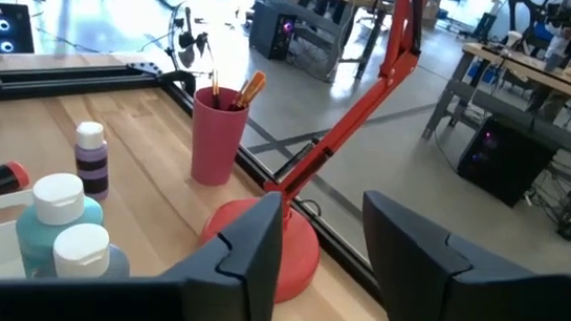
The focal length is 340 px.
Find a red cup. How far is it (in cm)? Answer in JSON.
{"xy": [219, 125], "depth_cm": 44.7}
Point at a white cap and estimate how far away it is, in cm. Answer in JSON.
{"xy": [82, 241], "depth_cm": 19.0}
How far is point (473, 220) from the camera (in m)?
2.112
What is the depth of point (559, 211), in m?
2.367
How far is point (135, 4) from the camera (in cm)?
400.1
